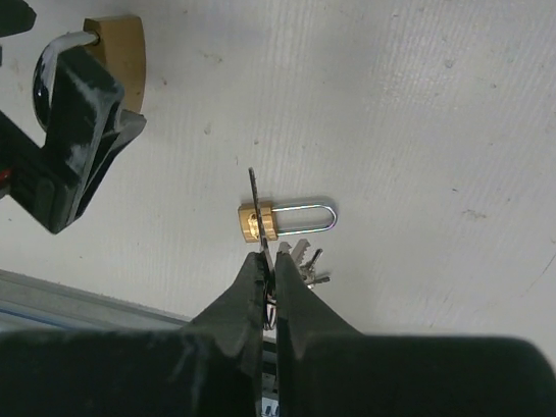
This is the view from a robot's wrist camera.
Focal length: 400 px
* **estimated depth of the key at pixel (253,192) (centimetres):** 28.2
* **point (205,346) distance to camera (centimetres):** 3.5
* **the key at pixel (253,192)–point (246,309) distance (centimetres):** 19.5
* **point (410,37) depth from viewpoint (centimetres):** 23.7
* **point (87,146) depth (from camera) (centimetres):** 14.6
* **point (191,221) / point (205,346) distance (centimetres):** 29.5
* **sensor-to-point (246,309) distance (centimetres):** 9.0
